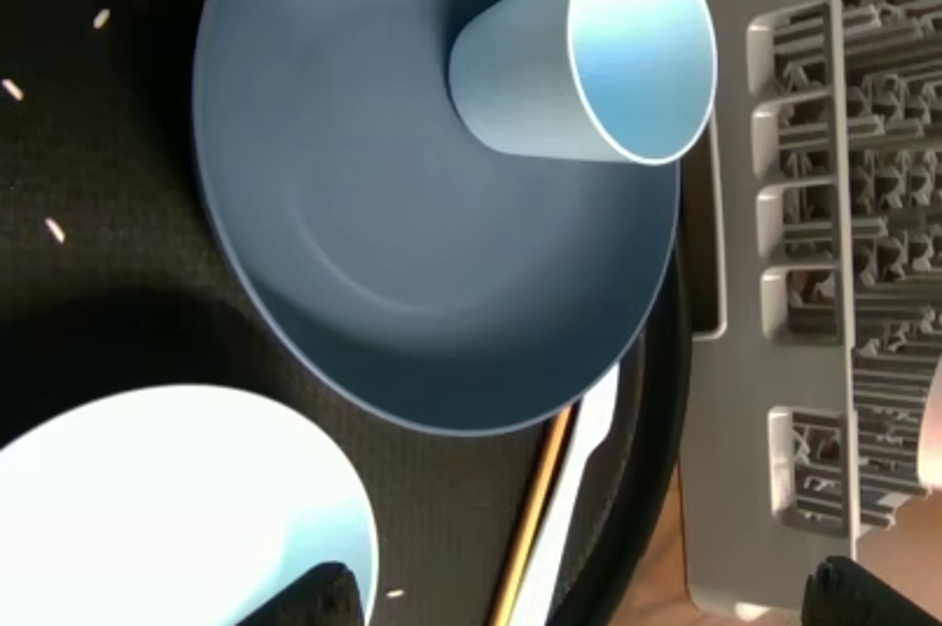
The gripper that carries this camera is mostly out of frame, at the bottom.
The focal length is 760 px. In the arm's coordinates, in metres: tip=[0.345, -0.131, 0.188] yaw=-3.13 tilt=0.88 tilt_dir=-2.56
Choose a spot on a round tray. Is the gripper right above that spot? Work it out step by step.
Round tray: at (36, 293)
Going straight down, the gripper lands at: (133, 427)
Offset right in the picture ≈ -0.024 m
Offset up in the picture ≈ 0.039 m
Picture right, in the arm's axes = (cos(yaw), sin(yaw)) = (cos(-3.13), sin(-3.13)) = (-1.000, -0.012)
Picture up, in the arm's axes = (-sin(yaw), cos(yaw)) = (0.012, -1.000)
Move = offset right × picture right + offset up × picture up = -0.024 × (-1.000, -0.012) + 0.039 × (0.012, -1.000) = (0.024, -0.039) m
New position = tip + move = (0.345, -0.131) + (0.024, -0.039) = (0.369, -0.170) m
Length of the move = √(0.024² + (-0.039)²) = 0.046 m
Lined up (within 0.02 m)? 0.046 ≥ 0.02, so no
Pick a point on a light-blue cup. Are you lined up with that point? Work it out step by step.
Light-blue cup: at (622, 103)
Going straight down, the gripper lands at: (133, 427)
Offset right in the picture ≈ 0.156 m
Offset up in the picture ≈ 0.117 m
Picture right, in the arm's axes = (cos(yaw), sin(yaw)) = (cos(-3.13), sin(-3.13)) = (-1.000, -0.012)
Picture up, in the arm's axes = (-sin(yaw), cos(yaw)) = (0.012, -1.000)
Move = offset right × picture right + offset up × picture up = 0.156 × (-1.000, -0.012) + 0.117 × (0.012, -1.000) = (-0.155, -0.119) m
New position = tip + move = (0.345, -0.131) + (-0.155, -0.119) = (0.190, -0.250) m
Length of the move = √((-0.155)² + (-0.119)²) = 0.195 m
Lined up (within 0.02 m)? 0.195 ≥ 0.02, so no
